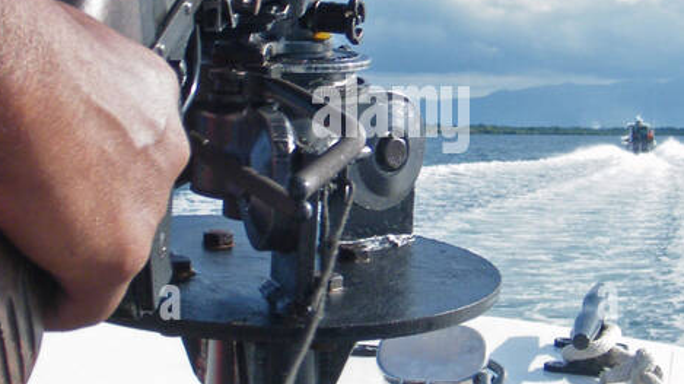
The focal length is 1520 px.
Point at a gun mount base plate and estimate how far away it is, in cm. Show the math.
Pixel: (347, 304)
Edges: (117, 316), (499, 289)
Size in the image = √((499 - 117)² + (316 - 289)²) = 383 px
Actual size ≈ 23.4 cm
Depth = focal length · actual size / size in the image = 1520 · 23.4 / 383 = 92.9 cm
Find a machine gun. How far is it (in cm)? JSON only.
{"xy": [257, 108], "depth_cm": 85.2}
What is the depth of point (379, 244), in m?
1.043
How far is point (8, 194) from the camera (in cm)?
58.3
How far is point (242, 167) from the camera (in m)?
0.815
